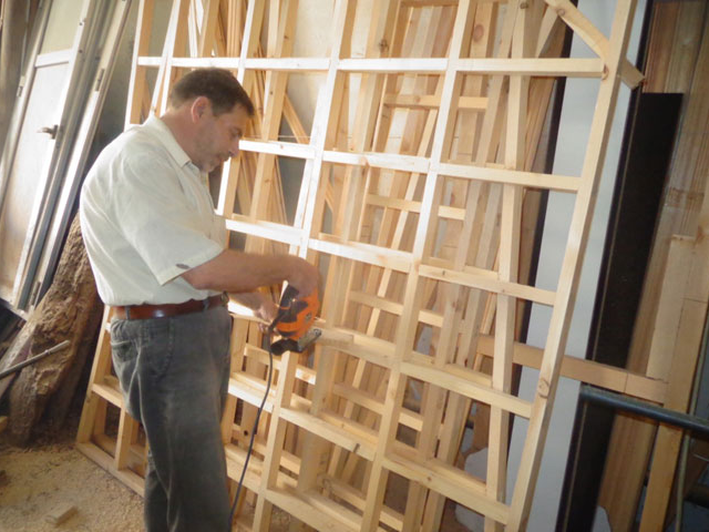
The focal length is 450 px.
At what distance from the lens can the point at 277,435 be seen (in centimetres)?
192

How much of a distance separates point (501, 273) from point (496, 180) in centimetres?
32

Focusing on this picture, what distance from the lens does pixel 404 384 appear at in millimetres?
1660

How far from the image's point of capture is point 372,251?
1.70 metres

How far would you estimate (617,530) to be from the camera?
191cm

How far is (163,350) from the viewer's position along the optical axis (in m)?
1.54

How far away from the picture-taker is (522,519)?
1414mm

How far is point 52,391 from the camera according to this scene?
2.66 meters

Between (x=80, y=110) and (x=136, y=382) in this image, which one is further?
(x=80, y=110)

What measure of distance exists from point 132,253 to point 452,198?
1376 millimetres

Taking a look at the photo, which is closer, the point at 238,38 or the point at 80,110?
the point at 238,38

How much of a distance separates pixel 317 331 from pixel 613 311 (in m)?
1.18

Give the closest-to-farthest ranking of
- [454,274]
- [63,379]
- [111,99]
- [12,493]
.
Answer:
[454,274] < [12,493] < [63,379] < [111,99]

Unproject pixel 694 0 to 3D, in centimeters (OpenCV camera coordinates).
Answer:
(129, -101, 173)

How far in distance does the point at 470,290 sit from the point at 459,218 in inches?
12.6

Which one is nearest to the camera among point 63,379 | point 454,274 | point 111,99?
point 454,274

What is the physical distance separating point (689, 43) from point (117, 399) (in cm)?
307

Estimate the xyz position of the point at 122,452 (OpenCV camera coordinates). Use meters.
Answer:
(-1.26, 1.01, 2.46)

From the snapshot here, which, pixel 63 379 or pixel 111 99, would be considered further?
pixel 111 99

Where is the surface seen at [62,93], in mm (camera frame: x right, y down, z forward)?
(-2085, -1230, 3232)

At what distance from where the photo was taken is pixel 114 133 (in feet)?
11.4

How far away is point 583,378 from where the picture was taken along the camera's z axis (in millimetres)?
1683

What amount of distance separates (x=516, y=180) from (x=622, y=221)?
2.33ft
